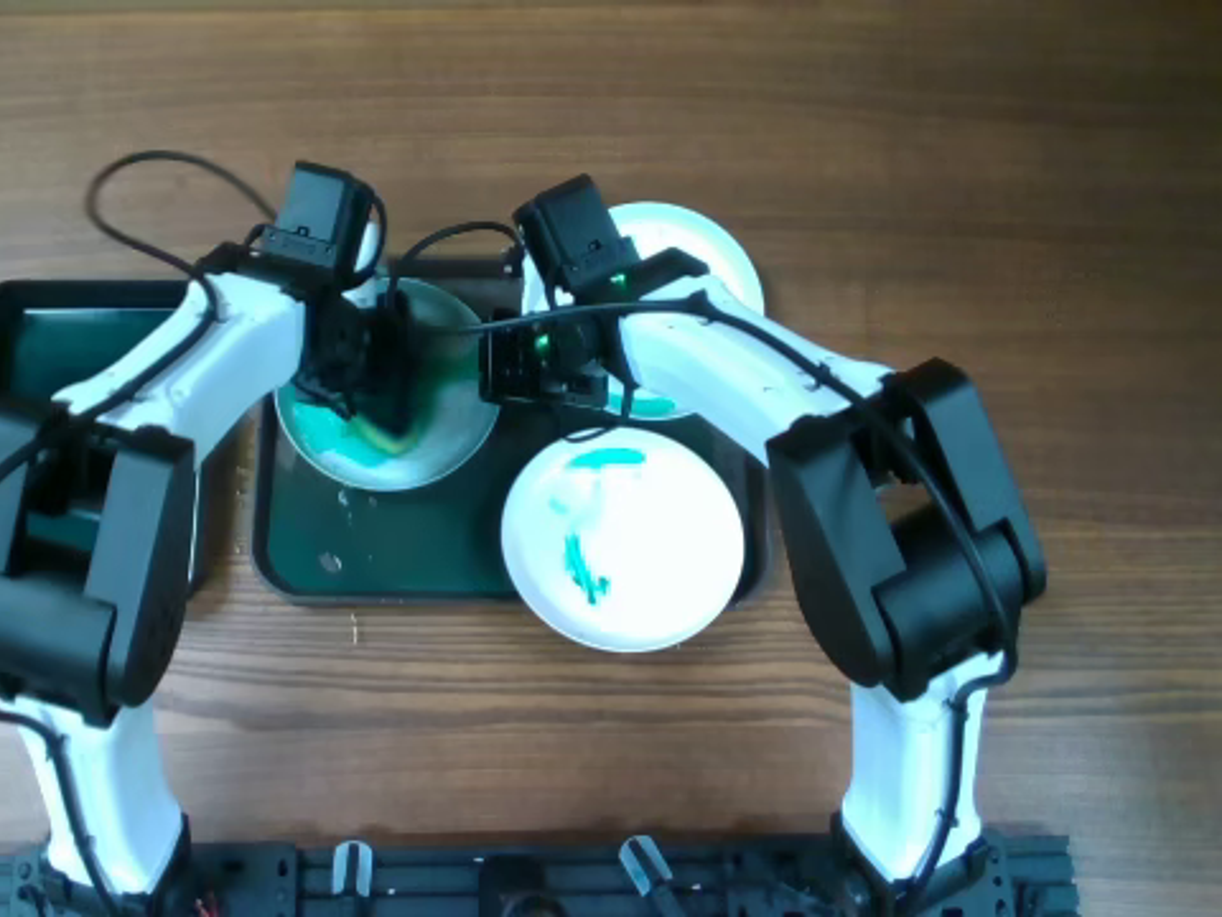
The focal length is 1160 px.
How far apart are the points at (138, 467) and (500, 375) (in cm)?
39.8
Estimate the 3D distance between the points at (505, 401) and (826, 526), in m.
0.39
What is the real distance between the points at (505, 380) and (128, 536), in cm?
40.5
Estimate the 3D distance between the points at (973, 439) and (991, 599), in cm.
7.2
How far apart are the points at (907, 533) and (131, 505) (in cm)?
34.2
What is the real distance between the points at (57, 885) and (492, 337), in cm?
45.6
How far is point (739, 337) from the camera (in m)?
0.60
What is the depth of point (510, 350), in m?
0.85
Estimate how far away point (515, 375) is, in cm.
84.7
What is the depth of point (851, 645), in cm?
52.3
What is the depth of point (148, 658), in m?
0.51
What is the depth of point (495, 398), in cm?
85.2
